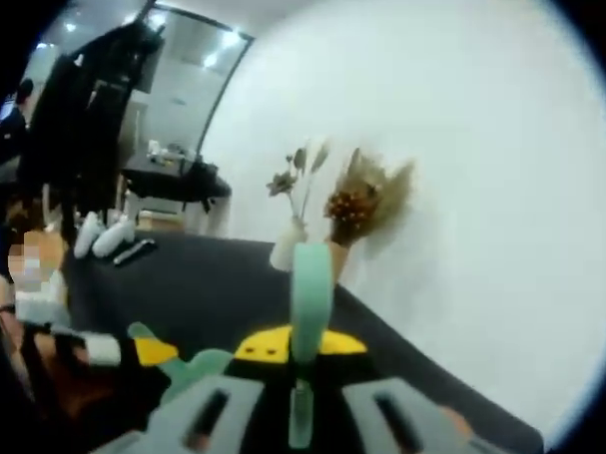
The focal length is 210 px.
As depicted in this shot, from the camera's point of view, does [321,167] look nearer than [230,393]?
No

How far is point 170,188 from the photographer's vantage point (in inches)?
37.56

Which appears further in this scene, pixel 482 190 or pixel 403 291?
pixel 403 291

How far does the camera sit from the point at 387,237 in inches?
19.87

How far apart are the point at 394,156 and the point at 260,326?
518mm

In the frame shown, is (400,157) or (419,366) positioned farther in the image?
(400,157)

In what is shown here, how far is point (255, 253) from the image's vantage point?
567 mm

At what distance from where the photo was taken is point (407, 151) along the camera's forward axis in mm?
477

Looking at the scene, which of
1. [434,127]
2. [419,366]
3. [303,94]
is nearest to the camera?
[419,366]

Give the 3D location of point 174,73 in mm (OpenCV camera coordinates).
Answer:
(-1342, -1603, 1418)

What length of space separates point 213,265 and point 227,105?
1.759 meters

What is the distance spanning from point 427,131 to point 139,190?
49.56 inches

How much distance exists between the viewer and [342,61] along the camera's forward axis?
2.191 feet

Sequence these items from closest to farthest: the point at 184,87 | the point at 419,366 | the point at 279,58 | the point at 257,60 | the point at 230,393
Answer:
the point at 230,393, the point at 419,366, the point at 279,58, the point at 257,60, the point at 184,87

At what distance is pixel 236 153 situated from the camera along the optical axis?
1.251 metres

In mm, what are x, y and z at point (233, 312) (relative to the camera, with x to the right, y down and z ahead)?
(-121, 148, 325)

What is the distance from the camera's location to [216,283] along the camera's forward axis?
37.7cm

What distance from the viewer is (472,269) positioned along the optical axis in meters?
0.336

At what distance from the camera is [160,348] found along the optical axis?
0.465 ft

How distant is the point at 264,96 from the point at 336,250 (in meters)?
1.133

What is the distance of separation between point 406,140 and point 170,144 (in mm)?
2225

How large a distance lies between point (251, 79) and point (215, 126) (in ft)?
2.065

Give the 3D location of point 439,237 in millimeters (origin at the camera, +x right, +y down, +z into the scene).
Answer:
(312, 25, 405)
